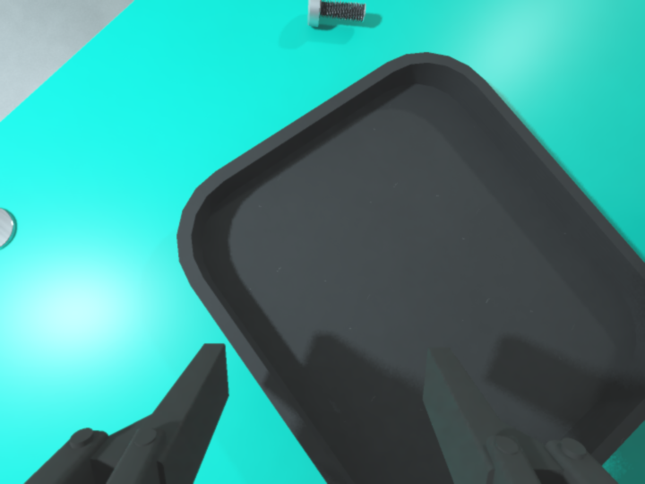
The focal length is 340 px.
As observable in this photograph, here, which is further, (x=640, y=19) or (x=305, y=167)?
(x=640, y=19)

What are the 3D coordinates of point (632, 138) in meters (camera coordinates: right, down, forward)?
(0.197, -0.066, 0.215)

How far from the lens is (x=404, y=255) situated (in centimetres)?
18.6

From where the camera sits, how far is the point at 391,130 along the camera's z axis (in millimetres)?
200

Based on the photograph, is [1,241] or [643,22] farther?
[643,22]

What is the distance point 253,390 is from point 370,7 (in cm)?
23.9

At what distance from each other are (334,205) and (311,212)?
0.54 inches

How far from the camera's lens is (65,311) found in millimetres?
170

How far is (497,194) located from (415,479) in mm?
157

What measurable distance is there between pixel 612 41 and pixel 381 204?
20.2cm

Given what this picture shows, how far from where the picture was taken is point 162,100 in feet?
0.640

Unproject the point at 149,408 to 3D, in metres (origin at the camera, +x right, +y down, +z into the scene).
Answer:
(-0.084, 0.081, 0.165)

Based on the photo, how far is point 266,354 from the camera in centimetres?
17.1

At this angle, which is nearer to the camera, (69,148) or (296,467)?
(296,467)

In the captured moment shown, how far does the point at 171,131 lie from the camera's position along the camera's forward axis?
0.192 m

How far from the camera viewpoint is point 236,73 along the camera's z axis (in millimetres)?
202

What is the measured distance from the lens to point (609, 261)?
7.31 inches
